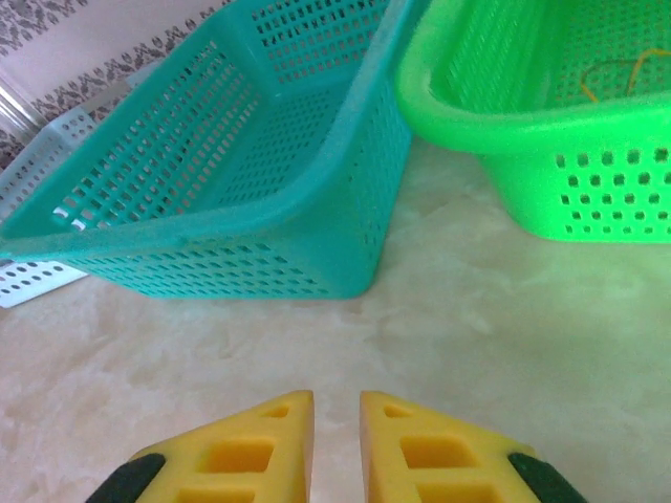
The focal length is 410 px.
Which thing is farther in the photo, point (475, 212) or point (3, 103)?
point (3, 103)

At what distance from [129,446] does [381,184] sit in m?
0.21

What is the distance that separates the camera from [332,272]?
207mm

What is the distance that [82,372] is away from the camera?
308mm

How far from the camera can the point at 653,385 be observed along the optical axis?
150 millimetres

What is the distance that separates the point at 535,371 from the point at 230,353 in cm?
17.1

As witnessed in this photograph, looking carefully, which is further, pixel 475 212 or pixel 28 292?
pixel 28 292

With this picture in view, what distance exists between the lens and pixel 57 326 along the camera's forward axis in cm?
37.0

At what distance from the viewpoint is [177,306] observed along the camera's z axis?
309 mm

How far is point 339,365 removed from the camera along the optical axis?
0.704ft

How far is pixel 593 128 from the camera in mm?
113

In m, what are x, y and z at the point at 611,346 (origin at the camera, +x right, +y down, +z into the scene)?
(0.111, 0.036, 0.164)

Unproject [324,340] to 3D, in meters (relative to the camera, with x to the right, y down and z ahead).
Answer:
(-0.006, 0.047, 0.229)

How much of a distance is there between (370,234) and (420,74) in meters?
0.08

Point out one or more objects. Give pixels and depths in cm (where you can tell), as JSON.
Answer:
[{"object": "green basket", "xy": [494, 115], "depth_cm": 13.3}, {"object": "teal basket", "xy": [230, 199]}]

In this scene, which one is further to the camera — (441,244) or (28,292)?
(28,292)

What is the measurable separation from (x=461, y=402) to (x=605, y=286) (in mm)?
82

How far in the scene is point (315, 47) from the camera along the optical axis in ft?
1.40
